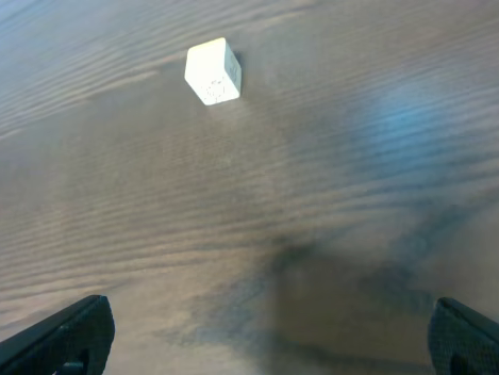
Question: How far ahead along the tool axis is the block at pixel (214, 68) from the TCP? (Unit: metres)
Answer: 0.175 metres

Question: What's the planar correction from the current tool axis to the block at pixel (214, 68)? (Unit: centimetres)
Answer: left: 3.6 centimetres and up: 4.5 centimetres

